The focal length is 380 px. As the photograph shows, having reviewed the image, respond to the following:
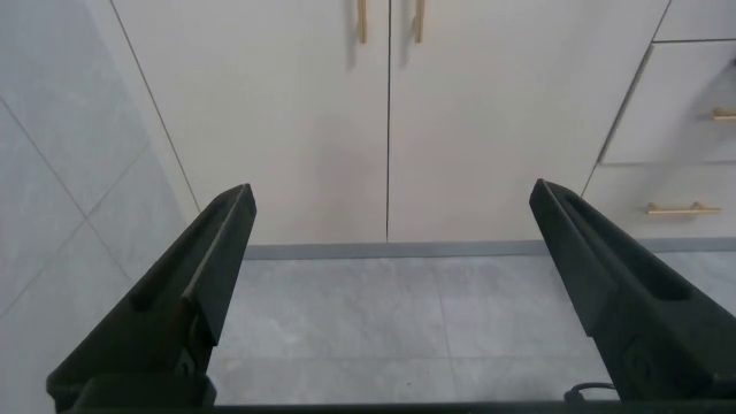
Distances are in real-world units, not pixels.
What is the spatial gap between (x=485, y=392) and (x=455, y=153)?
1.532ft

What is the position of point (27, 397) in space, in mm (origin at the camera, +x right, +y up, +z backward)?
(-374, -206, -410)

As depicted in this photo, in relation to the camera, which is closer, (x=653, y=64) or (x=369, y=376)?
(x=653, y=64)

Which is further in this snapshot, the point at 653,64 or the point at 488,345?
the point at 488,345

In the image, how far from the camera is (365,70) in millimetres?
600

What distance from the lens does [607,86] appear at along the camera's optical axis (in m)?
0.62

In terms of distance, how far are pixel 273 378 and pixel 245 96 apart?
1.764ft

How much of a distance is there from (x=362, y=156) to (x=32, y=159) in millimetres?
475

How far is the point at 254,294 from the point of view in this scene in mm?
900

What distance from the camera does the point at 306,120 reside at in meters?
0.66

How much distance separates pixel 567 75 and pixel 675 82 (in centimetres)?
19.2

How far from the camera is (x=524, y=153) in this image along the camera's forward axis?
70.9 cm

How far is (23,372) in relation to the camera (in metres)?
0.41

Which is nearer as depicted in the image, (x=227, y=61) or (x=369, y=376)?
(x=227, y=61)

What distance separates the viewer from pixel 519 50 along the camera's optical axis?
22.81 inches

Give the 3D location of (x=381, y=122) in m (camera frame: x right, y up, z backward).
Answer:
(0.027, 0.156, -0.663)

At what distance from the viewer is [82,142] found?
19.82 inches

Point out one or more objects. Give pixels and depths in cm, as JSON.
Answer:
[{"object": "double cabinet doors", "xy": [389, 115], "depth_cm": 65.5}]
